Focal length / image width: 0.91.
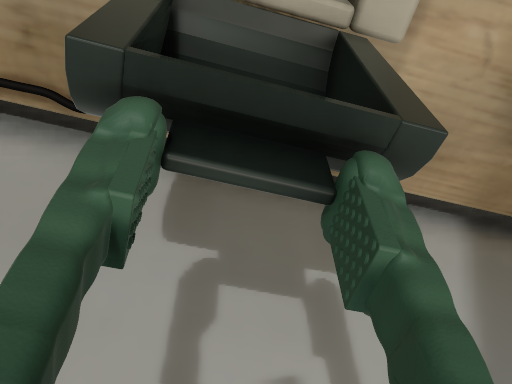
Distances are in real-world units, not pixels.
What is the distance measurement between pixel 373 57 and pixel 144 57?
11.0 centimetres

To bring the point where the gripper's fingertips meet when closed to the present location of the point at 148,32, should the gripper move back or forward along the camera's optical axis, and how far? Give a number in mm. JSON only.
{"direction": "forward", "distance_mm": 24}

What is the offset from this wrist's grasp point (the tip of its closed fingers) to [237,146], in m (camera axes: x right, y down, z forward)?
(-0.003, -0.008, 0.001)

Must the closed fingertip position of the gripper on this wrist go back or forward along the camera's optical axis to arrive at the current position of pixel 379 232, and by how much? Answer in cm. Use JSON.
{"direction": "back", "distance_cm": 2.7}

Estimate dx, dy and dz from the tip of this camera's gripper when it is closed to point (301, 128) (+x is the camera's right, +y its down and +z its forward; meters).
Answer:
(0.016, -0.013, 0.004)

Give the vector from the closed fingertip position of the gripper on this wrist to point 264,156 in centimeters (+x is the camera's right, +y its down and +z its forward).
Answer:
(0.5, -0.5, 0.1)

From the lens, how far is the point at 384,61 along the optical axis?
0.197m

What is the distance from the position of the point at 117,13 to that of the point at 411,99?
0.101m

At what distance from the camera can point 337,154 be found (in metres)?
0.149

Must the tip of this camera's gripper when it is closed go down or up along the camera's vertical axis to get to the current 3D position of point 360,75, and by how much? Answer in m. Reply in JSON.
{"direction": "up", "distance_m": 0.039}

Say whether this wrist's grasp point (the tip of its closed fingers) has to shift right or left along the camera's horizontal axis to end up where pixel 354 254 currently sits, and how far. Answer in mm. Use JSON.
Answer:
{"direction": "right", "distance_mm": 27}

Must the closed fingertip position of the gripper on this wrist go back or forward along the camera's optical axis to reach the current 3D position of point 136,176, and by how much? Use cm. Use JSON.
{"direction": "back", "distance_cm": 3.5}

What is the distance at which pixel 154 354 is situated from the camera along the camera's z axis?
209mm

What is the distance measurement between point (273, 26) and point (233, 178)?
0.123 m

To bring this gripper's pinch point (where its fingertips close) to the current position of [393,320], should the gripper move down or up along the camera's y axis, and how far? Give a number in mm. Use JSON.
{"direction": "down", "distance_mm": 34}

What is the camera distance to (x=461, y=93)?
0.328 metres

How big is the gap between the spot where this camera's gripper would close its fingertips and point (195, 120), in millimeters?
24

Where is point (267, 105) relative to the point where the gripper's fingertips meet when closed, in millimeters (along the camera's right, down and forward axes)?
(5, -19, -1)

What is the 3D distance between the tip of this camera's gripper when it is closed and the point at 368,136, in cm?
3.8

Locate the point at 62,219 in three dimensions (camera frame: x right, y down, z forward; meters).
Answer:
(-0.036, 0.005, 0.086)
